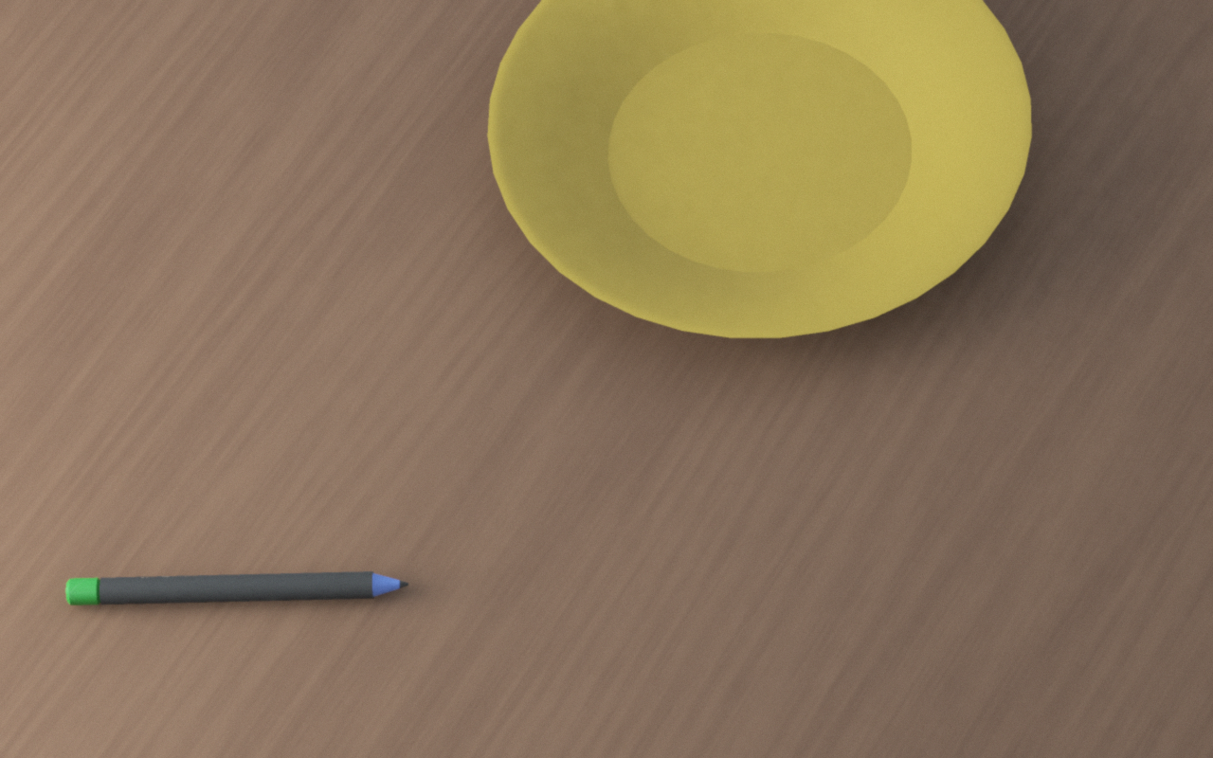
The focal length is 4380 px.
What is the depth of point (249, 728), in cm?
128.0
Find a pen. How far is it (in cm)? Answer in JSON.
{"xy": [228, 587], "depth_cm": 129.9}
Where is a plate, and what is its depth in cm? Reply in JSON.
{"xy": [759, 153], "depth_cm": 138.9}
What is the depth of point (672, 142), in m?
1.393
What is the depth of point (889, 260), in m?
1.354
